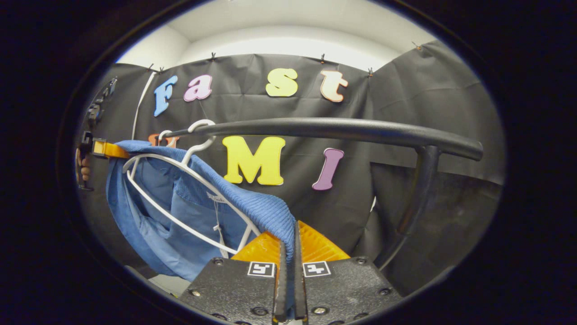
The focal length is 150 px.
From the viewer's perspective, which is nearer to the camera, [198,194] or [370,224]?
[198,194]

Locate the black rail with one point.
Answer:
(342, 131)

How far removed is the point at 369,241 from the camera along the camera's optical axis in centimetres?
71.6

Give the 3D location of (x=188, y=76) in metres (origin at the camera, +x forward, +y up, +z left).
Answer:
(0.600, 0.695, 0.696)

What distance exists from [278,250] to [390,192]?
84.1cm

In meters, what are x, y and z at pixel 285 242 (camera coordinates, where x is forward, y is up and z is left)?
(0.099, -0.069, 0.003)

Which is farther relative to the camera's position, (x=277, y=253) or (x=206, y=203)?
(x=206, y=203)

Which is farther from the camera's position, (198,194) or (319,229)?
(319,229)

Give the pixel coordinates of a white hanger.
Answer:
(180, 203)

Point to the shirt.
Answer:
(266, 210)

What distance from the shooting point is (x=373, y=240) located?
2.254 feet

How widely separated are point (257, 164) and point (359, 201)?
2.271ft

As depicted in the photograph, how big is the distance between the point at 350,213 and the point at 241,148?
0.814m

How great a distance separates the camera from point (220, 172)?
0.765 metres

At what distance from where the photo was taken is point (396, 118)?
2.001 ft

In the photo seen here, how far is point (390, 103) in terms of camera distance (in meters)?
0.644

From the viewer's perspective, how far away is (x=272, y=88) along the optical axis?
2.444ft

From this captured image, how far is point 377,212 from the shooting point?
2.463 ft

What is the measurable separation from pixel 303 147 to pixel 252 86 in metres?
0.527

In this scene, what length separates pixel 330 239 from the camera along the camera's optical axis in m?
0.857
